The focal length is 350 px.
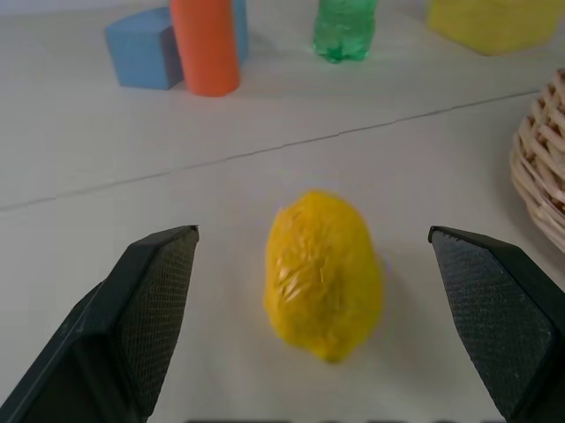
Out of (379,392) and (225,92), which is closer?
(379,392)

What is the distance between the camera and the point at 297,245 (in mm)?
138

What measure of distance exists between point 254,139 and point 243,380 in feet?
0.56

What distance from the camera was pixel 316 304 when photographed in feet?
0.41

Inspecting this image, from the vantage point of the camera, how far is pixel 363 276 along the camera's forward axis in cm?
13.3

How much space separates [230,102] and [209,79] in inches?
1.01

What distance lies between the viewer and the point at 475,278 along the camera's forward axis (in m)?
0.08

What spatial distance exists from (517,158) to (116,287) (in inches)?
8.35

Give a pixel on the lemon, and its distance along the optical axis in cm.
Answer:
(323, 273), 12.9 cm

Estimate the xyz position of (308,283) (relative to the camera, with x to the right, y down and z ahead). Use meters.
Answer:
(0.009, 0.026, 0.129)

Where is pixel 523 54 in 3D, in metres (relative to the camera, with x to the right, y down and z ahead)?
(0.248, -0.164, 0.355)

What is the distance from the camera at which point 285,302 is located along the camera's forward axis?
13.0cm

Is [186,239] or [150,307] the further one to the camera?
[186,239]

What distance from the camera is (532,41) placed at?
0.37m

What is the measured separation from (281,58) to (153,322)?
33.8 centimetres

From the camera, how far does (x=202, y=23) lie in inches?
10.31

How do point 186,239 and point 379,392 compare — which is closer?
point 186,239

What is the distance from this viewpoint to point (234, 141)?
0.26 meters
